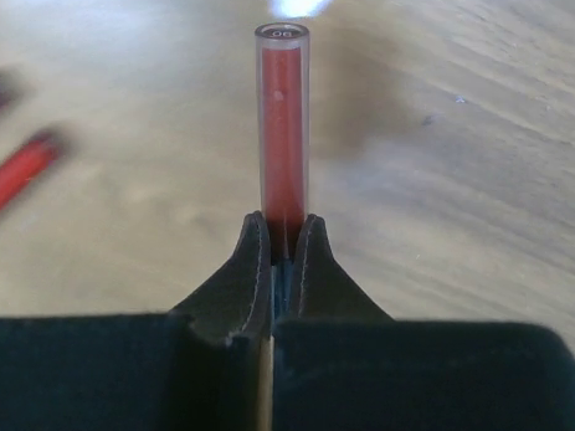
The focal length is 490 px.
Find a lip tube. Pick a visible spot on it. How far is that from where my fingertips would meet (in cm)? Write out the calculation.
Where the fingertips would meet: pixel (290, 227), depth ≈ 14.9 cm
Lip tube: pixel (283, 42), depth ≈ 11.0 cm
Ahead = object depth - fingertip depth = 11.0 - 14.9 = -3.9 cm
Right of the fingertips ≈ 0.0 cm
Down from the fingertips ≈ -4.7 cm
Total distance = √(ahead² + right² + down²) = √((-3.9)² + 0.0² + (-4.7)²) = 6.1 cm
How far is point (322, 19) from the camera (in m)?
0.159
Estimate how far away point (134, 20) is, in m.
0.163
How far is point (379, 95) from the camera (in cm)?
17.0
